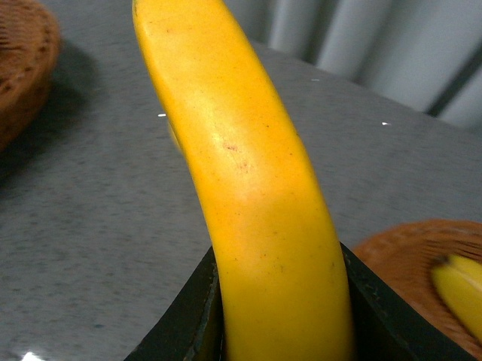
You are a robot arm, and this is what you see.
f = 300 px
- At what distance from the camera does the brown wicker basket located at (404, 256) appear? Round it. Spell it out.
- eight inches
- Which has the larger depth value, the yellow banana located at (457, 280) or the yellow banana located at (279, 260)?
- the yellow banana located at (457, 280)
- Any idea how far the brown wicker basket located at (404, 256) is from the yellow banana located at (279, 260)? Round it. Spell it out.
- seven inches
